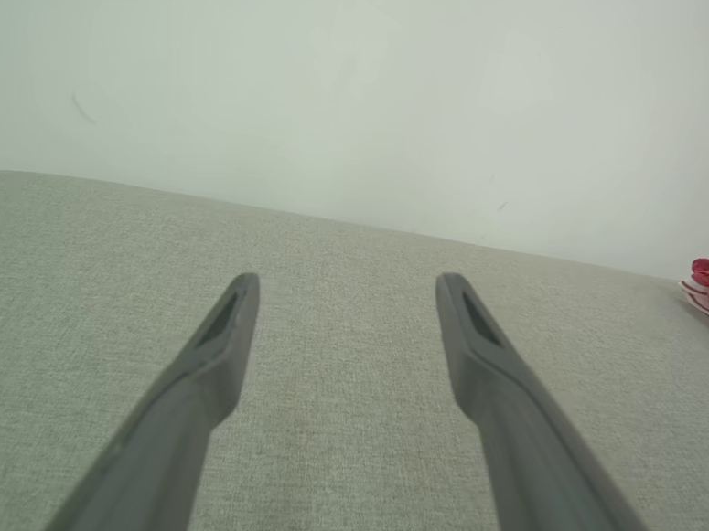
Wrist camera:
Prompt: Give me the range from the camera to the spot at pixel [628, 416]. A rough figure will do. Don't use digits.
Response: Twenty-nine centimetres.

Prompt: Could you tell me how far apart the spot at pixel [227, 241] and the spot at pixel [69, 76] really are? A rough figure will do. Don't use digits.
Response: Thirty-four centimetres.

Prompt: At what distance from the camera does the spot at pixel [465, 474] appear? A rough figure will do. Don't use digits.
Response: Twenty-two centimetres.

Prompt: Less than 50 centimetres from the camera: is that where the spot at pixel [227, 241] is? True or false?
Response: True.

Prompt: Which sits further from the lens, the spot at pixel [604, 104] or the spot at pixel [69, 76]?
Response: The spot at pixel [604, 104].

